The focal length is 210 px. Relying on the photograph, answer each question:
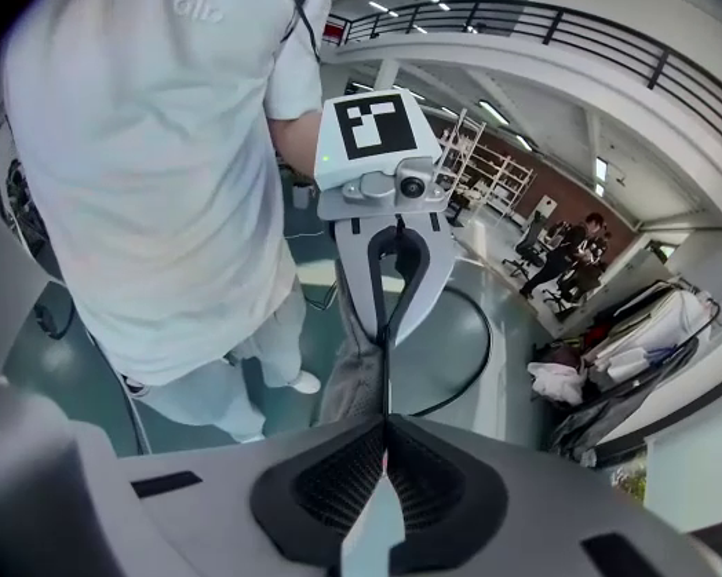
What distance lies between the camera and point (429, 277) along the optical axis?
161 mm

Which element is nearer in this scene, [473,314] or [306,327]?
[306,327]

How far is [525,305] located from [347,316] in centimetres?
282.6

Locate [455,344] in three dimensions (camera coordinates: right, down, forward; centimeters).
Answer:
(72.0, 42.8, 144.7)

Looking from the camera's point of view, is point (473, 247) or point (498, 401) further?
point (473, 247)

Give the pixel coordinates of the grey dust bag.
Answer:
(356, 373)

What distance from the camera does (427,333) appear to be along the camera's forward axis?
148.8cm

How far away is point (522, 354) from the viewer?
148.5cm

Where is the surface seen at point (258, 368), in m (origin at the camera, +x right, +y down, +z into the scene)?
(-0.573, 0.423, 1.048)

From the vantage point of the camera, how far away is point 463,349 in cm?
142.9

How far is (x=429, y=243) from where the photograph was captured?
6.51 inches

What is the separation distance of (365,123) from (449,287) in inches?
78.65

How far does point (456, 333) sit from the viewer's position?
1.531 metres

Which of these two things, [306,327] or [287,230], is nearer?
[306,327]

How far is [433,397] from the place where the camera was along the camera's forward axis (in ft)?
3.661

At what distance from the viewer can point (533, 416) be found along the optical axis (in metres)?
1.047

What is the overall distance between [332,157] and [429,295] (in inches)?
5.12

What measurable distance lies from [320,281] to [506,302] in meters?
2.026
